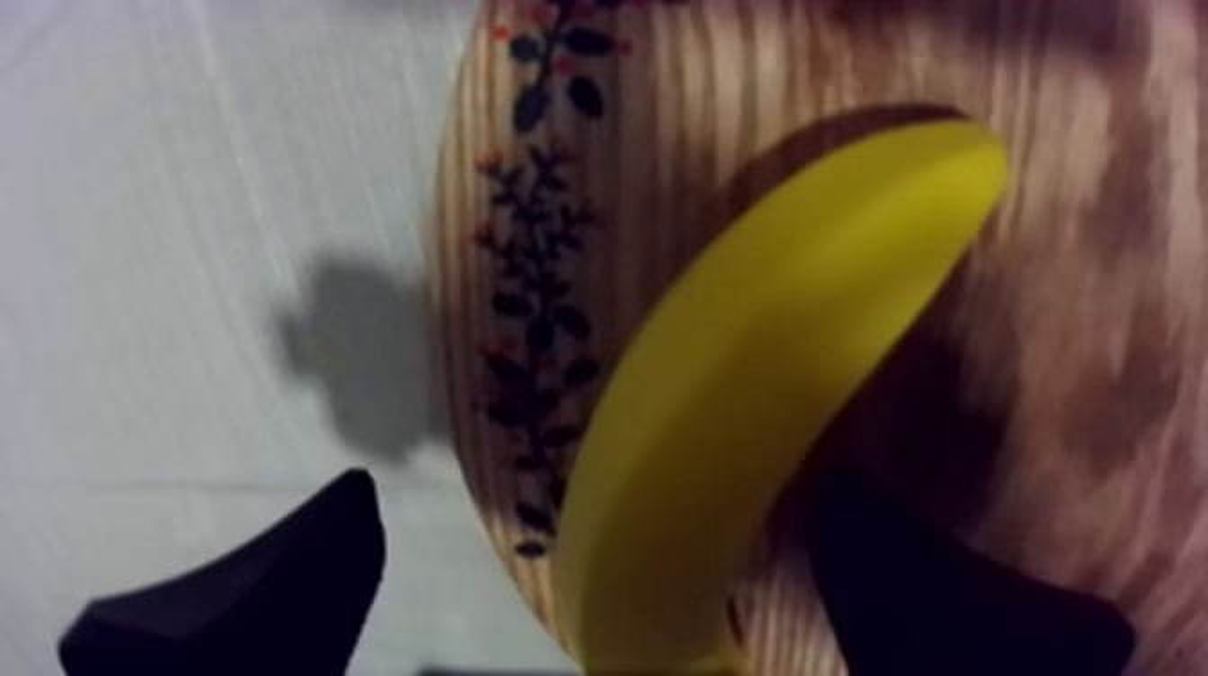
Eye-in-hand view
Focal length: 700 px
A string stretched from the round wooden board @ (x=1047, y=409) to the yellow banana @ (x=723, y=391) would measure 7.6 cm.
